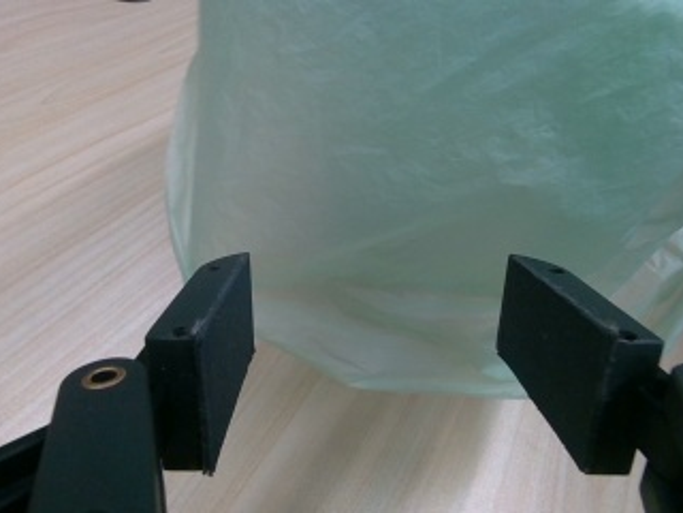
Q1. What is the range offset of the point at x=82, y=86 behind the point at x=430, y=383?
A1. By about 4.0 inches.

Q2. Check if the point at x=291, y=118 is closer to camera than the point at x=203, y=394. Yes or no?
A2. No.

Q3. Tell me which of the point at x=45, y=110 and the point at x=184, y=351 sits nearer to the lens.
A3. Going with the point at x=184, y=351.

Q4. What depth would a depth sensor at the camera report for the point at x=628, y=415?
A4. That's 2.9 inches.

